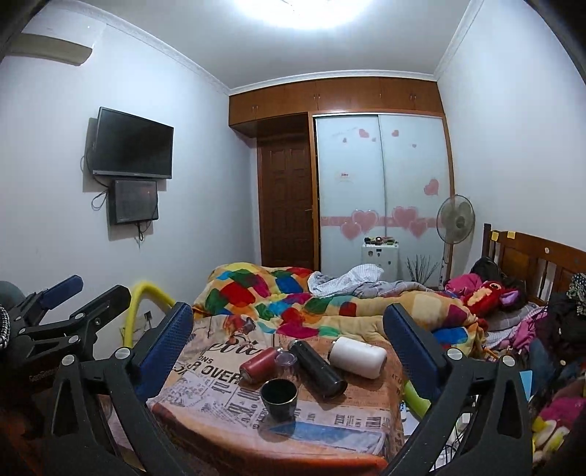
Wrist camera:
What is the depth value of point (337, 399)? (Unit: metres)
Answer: About 0.41 m
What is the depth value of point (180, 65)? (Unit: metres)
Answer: About 1.48 m
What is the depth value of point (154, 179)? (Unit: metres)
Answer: About 1.44 m
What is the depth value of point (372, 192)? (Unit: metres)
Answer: About 2.19 m
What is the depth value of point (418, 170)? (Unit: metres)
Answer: About 1.98 m
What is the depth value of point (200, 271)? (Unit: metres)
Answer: About 2.09 m
